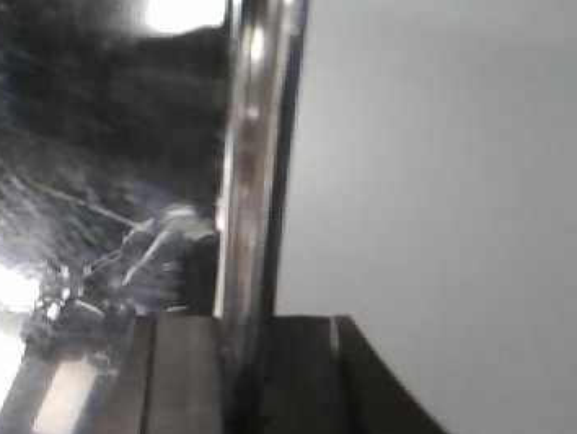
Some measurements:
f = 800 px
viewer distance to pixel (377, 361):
4.2 inches
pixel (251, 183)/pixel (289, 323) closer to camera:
pixel (289, 323)
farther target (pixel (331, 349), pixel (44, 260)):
pixel (44, 260)
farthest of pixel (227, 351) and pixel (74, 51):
pixel (74, 51)
